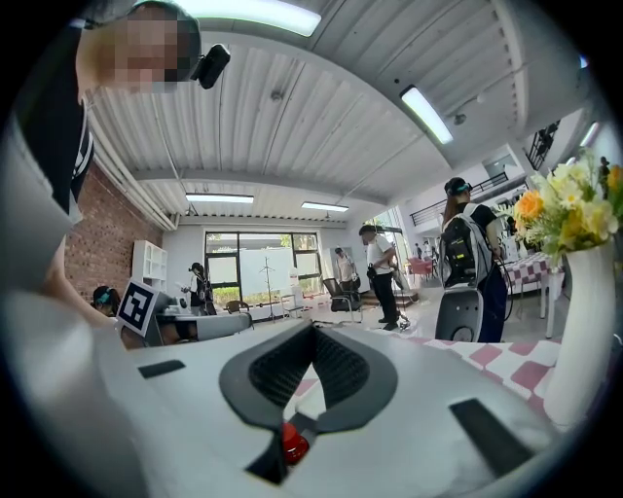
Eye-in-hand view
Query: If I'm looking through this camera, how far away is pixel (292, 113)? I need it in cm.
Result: 143.5 centimetres.
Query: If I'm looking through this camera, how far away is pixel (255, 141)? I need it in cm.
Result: 176.1 centimetres.
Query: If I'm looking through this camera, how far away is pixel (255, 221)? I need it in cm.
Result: 416.6 centimetres.
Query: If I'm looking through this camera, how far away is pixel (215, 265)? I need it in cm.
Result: 377.2 centimetres.
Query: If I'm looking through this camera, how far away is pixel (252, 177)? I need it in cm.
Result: 237.6 centimetres.
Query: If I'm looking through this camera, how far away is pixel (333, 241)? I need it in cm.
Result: 510.3 centimetres.
